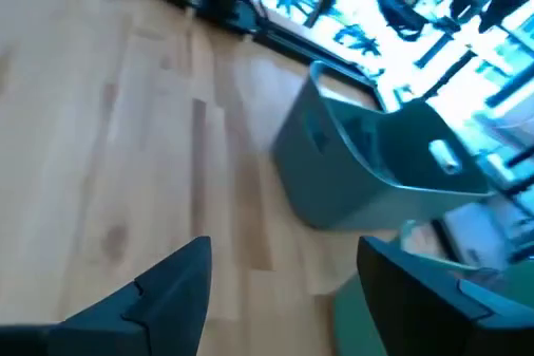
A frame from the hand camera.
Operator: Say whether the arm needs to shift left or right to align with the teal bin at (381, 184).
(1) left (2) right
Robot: (2) right
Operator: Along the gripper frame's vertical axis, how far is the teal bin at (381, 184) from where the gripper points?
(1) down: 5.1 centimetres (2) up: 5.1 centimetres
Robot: (1) down: 5.1 centimetres
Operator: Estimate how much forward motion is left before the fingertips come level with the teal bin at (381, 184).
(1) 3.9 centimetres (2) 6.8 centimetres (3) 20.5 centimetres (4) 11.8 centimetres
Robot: (3) 20.5 centimetres
